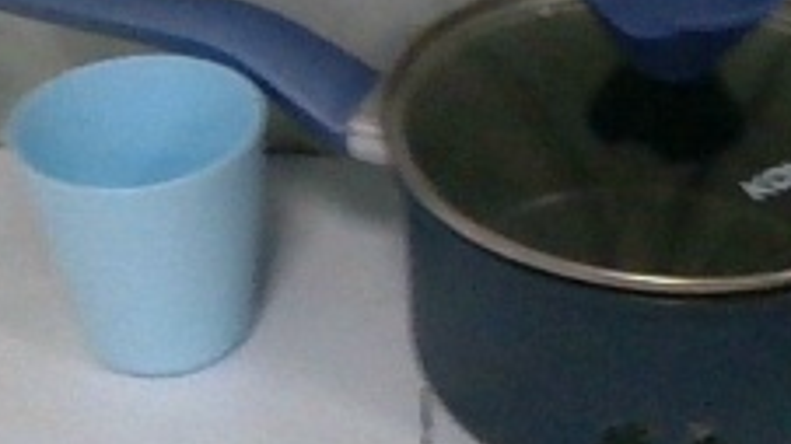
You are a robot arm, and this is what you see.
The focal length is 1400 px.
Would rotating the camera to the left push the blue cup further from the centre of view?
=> no
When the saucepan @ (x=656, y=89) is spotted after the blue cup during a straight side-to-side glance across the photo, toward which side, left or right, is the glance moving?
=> right
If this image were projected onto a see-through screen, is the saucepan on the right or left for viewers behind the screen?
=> left
